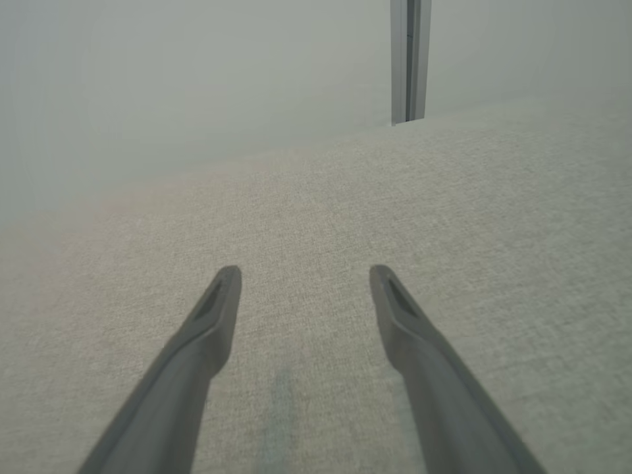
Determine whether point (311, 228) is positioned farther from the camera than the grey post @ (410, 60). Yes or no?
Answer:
no
